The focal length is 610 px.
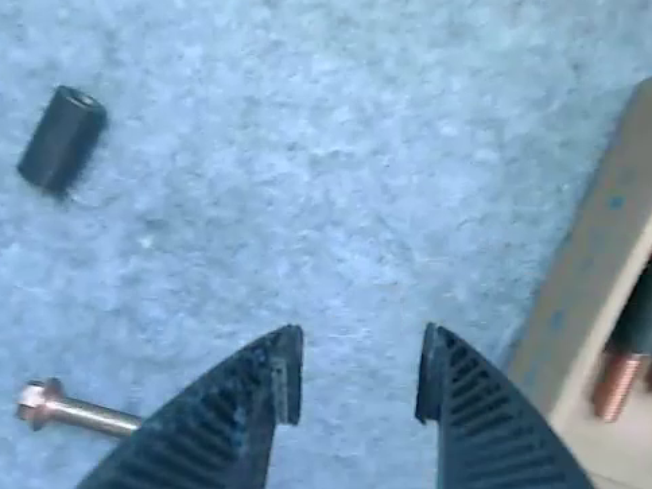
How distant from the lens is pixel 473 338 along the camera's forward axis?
0.23 metres

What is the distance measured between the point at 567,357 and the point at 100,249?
17.0 centimetres

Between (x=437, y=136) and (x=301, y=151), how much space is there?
0.163 feet

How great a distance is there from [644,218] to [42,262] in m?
0.21

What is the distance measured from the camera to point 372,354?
0.775ft

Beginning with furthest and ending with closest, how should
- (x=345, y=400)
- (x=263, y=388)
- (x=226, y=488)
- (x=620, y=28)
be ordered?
(x=345, y=400), (x=620, y=28), (x=263, y=388), (x=226, y=488)

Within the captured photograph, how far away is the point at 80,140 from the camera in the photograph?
21.5 cm

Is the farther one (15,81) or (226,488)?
(15,81)

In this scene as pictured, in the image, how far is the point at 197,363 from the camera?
0.794 feet

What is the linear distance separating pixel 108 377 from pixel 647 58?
23.4 cm

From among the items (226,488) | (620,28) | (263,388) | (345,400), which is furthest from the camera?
(345,400)

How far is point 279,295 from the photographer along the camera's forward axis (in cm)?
23.3

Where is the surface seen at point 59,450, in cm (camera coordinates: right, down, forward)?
(-10.8, 8.4, 25.4)

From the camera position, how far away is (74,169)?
0.727 ft

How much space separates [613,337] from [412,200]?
0.294 ft

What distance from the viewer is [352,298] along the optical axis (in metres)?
0.23

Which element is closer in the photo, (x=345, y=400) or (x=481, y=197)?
(x=481, y=197)

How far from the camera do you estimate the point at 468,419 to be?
9.8cm

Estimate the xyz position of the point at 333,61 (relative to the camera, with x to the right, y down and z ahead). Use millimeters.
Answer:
(3, -65, 215)

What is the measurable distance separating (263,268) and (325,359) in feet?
0.14

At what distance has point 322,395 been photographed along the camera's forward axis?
0.24 m

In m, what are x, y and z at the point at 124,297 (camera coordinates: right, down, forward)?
(-0.077, 0.020, 0.238)

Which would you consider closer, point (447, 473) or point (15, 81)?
point (447, 473)
